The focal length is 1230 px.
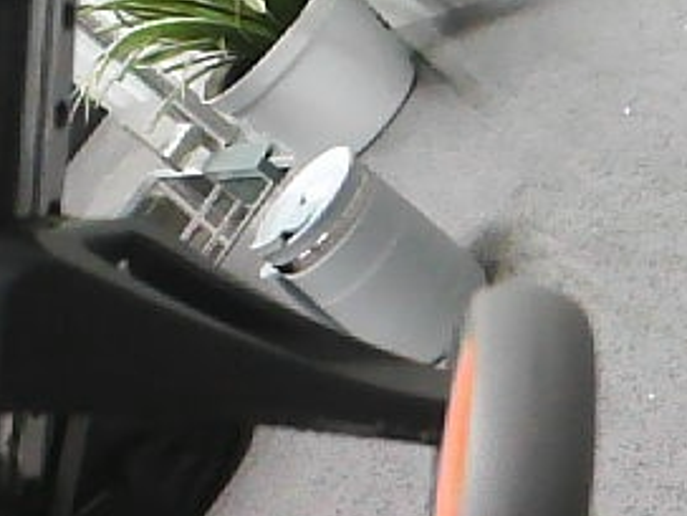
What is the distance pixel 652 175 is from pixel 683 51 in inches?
4.67

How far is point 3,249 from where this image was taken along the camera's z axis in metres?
0.187

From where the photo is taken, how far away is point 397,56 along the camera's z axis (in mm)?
1179

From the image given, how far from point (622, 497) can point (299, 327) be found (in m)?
0.385

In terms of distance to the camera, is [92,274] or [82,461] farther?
[82,461]

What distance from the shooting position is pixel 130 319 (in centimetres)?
18.3

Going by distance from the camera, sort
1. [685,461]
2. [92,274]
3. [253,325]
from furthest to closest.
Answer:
[685,461]
[253,325]
[92,274]

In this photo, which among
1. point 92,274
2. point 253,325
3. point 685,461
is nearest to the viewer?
point 92,274

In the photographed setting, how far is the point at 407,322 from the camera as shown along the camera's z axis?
769 mm

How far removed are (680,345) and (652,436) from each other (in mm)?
54

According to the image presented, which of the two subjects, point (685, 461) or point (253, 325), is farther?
point (685, 461)

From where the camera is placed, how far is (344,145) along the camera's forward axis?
3.819 ft

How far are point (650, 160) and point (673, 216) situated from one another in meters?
0.071

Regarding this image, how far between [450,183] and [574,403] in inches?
34.05

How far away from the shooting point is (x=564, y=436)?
0.098 metres

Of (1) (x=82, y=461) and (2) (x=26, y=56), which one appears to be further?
(1) (x=82, y=461)

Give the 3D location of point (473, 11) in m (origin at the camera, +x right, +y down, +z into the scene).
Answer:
(0.125, -0.236, 1.200)

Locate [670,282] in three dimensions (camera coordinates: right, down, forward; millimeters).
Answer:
(170, 12, 638)

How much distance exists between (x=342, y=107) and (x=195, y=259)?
0.934 meters

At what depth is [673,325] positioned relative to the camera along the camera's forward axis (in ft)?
2.004

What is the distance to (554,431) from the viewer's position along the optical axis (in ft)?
0.322

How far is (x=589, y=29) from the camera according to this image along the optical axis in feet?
3.104

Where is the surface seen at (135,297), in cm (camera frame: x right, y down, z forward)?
(-3.1, 0.6, 18.3)
